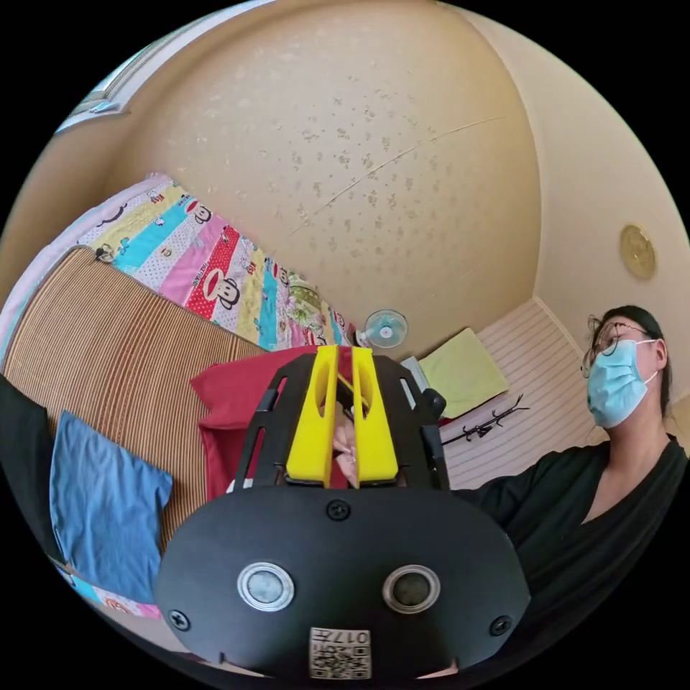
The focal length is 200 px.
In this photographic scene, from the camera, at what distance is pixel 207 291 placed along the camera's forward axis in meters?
0.592

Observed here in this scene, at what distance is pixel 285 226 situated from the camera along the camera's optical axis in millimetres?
943

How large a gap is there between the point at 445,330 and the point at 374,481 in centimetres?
241.8

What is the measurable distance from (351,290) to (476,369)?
166.0 centimetres

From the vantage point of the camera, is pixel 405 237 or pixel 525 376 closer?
pixel 405 237

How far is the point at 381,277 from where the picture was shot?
4.569 feet

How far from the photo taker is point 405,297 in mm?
1616

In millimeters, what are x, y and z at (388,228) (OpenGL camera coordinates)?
(246, 755, -1089)

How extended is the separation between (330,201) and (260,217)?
376 mm

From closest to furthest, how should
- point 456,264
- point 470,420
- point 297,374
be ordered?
1. point 297,374
2. point 456,264
3. point 470,420

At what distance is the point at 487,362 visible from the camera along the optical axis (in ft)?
6.468

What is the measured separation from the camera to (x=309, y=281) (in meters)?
1.280

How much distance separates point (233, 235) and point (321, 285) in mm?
662

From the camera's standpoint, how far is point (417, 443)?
7.0 cm

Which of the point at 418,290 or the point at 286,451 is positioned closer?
the point at 286,451

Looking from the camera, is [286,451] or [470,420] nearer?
[286,451]

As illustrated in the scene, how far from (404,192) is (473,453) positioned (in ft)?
8.347

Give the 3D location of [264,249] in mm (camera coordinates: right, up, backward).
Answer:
(-479, 590, -1018)

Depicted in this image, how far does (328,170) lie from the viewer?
29.59 inches

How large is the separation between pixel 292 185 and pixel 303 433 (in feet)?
3.724

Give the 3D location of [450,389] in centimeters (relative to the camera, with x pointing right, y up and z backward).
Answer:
(114.3, -41.0, -207.5)

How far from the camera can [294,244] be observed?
104.3 cm

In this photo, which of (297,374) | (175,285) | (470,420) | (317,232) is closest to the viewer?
(297,374)
